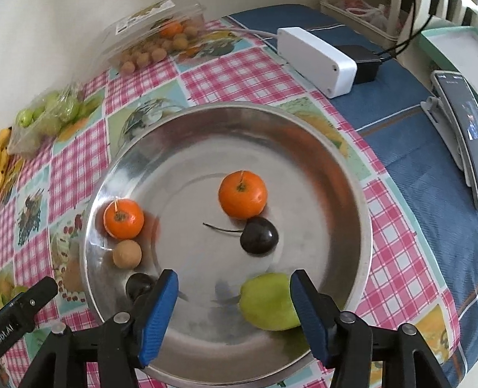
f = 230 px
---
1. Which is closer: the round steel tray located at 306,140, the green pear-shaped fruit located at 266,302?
the green pear-shaped fruit
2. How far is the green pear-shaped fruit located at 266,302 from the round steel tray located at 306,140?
0.125 m
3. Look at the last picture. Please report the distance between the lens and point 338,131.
0.203 m
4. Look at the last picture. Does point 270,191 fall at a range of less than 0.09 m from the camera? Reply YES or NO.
NO
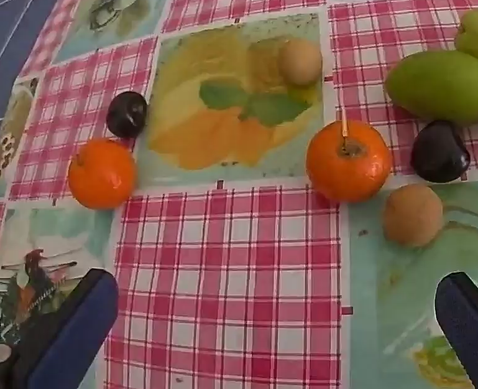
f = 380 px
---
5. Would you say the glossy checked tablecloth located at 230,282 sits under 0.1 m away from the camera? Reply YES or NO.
NO
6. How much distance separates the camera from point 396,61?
0.191 m
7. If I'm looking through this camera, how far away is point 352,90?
0.194 m
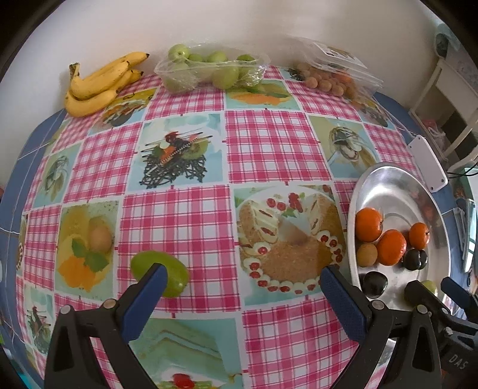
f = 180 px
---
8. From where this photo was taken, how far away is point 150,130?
0.217 m
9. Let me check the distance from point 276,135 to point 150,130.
0.175 m
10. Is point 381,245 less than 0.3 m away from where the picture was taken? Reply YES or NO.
YES
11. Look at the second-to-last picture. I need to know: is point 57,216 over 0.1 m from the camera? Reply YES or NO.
YES
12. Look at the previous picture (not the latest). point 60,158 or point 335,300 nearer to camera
point 335,300
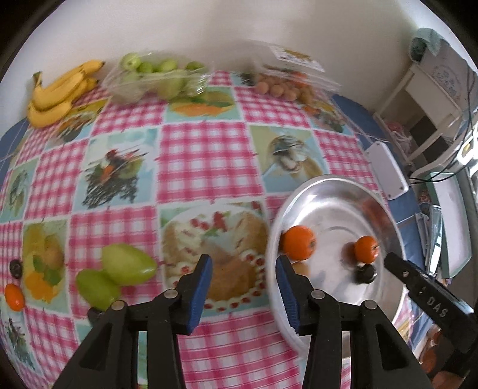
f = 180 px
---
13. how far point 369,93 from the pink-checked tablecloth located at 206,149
0.561 m
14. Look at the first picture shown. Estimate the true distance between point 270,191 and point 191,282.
0.098 m
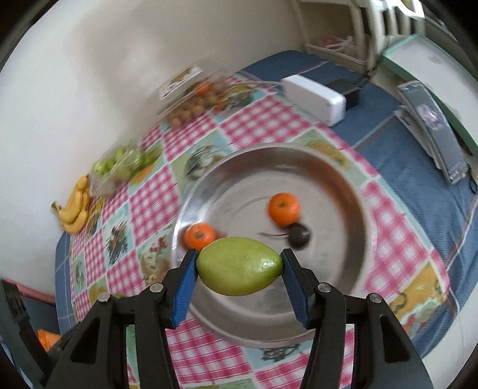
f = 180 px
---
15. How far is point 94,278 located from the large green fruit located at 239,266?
0.435 m
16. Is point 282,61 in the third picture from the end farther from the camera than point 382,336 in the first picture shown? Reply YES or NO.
YES
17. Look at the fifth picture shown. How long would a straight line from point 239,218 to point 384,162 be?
0.214 m
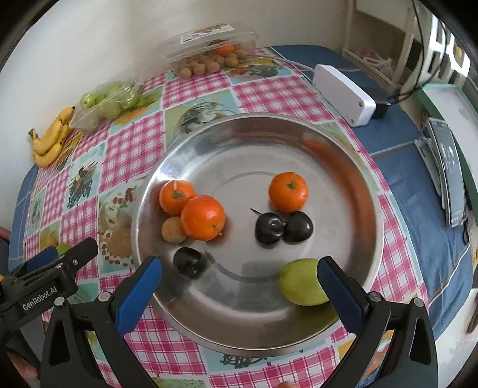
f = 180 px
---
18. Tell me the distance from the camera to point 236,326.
0.131 m
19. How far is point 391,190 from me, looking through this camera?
0.165 m
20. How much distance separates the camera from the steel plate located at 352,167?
0.151 m
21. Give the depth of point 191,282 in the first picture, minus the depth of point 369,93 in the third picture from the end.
-0.220 m
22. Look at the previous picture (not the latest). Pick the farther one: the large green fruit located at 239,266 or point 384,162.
point 384,162
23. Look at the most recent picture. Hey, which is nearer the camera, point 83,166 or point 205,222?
point 205,222
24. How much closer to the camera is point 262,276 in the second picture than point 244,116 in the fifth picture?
0.133 m
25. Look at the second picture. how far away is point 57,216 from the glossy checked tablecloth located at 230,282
0.131 m
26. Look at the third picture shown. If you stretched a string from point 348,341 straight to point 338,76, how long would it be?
0.420 m
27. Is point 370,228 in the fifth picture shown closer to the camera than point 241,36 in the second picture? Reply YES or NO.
YES
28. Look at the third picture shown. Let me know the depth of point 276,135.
0.222 m
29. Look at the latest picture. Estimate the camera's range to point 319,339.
0.099 m
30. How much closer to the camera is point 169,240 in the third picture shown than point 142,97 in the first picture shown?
0.109 m
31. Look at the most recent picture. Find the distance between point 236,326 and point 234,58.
0.422 m
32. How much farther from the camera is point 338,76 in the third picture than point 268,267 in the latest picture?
0.092 m
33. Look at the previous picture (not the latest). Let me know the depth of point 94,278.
0.316 m
